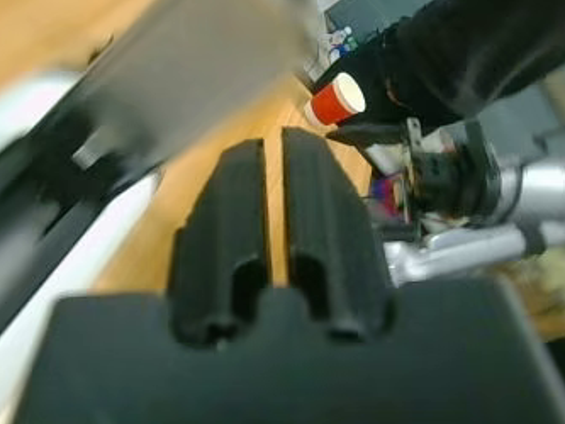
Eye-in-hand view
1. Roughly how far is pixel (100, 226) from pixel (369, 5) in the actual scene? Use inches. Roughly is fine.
112 in
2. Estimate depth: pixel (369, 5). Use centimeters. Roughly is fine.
I'd say 278 cm.
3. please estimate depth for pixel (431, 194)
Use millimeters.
Roughly 456 mm.
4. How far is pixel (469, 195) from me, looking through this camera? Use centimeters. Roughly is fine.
The camera is 45 cm from pixel (469, 195).
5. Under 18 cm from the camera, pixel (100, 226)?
No.
